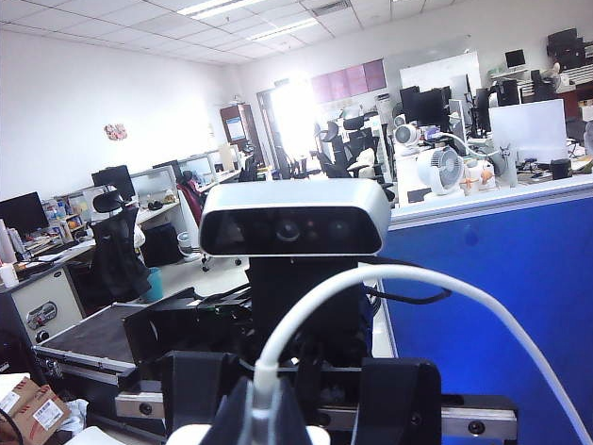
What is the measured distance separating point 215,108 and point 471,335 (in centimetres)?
627.4

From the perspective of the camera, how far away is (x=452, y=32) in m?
6.169

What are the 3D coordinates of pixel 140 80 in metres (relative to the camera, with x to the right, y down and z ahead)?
(-1.862, -1.700, 5.181)

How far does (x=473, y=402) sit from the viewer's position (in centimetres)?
16.5

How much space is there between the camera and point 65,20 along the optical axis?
397.4cm

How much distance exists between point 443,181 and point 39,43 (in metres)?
3.963

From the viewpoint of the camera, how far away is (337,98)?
6.451 m

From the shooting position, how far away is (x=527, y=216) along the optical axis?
547mm

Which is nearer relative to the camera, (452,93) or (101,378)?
(101,378)

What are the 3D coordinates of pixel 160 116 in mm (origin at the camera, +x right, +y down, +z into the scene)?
(-1682, -1315, 5352)

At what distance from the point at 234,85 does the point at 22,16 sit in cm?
331.8

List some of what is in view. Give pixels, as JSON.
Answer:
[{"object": "cable", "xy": [371, 274]}]

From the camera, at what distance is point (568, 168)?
204.6 centimetres

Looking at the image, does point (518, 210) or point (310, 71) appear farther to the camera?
point (310, 71)

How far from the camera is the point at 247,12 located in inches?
192.64

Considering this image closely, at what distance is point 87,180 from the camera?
164.49 inches

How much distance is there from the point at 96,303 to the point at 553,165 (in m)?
2.924

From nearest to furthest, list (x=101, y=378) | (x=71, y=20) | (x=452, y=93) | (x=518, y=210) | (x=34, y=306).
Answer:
(x=518, y=210) < (x=101, y=378) < (x=34, y=306) < (x=452, y=93) < (x=71, y=20)
